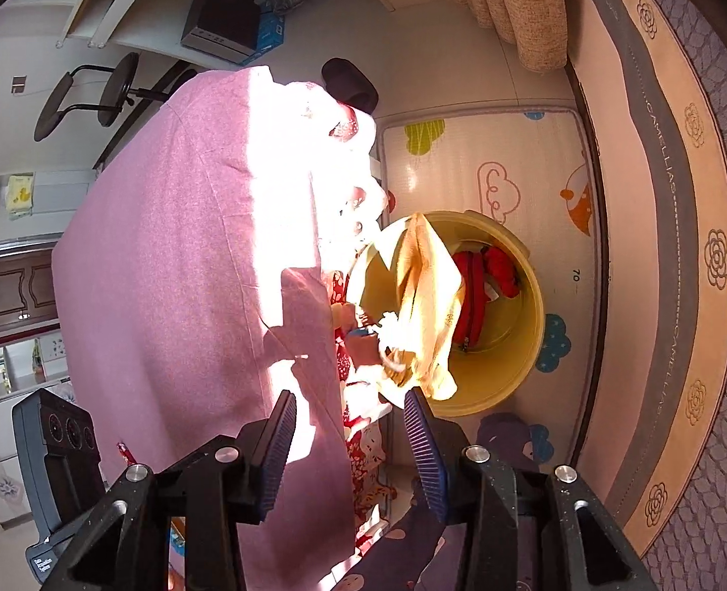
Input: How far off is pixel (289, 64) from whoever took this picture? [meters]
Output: 0.804 m
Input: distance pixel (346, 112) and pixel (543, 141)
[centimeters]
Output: 41.3 cm
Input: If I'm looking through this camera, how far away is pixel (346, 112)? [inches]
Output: 18.4 in
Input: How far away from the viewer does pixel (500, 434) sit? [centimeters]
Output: 57.4 cm
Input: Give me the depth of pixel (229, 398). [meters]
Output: 0.297 m
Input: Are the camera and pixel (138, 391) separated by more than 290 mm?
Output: Yes
